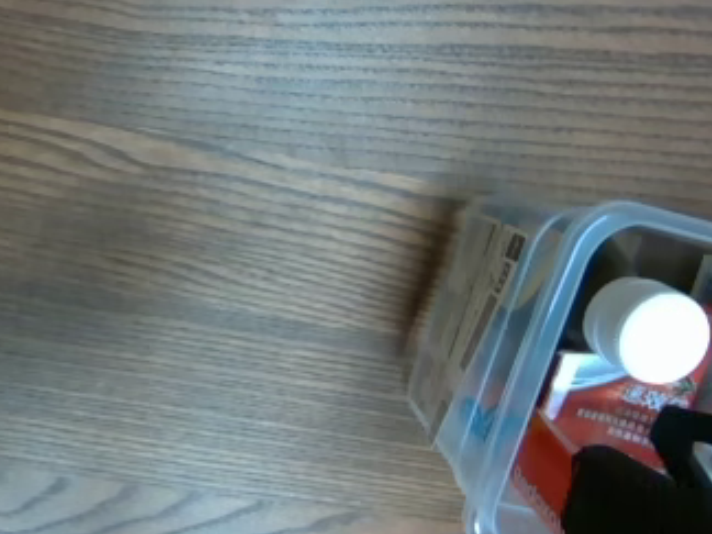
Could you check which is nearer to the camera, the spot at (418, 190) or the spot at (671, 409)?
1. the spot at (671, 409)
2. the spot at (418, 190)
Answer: 1
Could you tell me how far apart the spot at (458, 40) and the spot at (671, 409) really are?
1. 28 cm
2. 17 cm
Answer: 2
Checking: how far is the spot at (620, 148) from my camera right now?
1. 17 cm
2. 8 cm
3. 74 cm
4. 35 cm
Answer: 4
